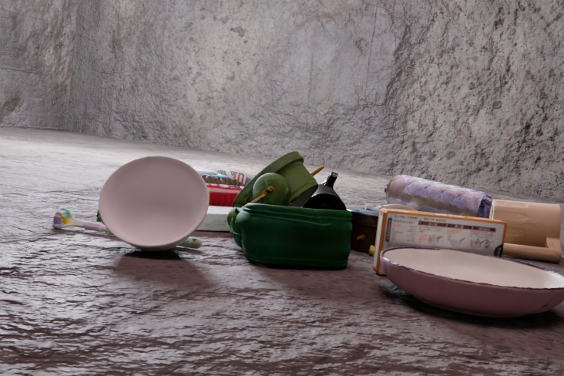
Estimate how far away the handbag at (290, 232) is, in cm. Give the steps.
Opposite edges: (231, 231), (351, 239)
Actual size parallel to the image plane ~ 14.1 cm
Size in the image = sqrt((351 - 231)**2 + (239 - 231)**2) = 120 px
Focal length ~ 710 px
Distance = focal length * actual size / size in the image = 710 * 14.1 / 120 = 83.4 cm
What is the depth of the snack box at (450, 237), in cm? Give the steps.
Opposite edges: (375, 238), (500, 255)
Actual size parallel to the image plane ~ 14.8 cm
Size in the image = sqrt((500 - 375)**2 + (255 - 238)**2) = 126 px
Distance = focal length * actual size / size in the image = 710 * 14.8 / 126 = 83.4 cm
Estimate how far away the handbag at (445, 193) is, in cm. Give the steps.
Opposite edges: (385, 187), (490, 209)
Actual size parallel to the image plane ~ 20.9 cm
Size in the image = sqrt((490 - 385)**2 + (209 - 187)**2) = 107 px
Distance = focal length * actual size / size in the image = 710 * 20.9 / 107 = 138.7 cm
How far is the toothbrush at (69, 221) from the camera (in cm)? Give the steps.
Opposite edges: (53, 218), (201, 241)
Actual size parallel to the image plane ~ 17.9 cm
Size in the image = sqrt((201 - 53)**2 + (241 - 218)**2) = 150 px
Distance = focal length * actual size / size in the image = 710 * 17.9 / 150 = 84.7 cm
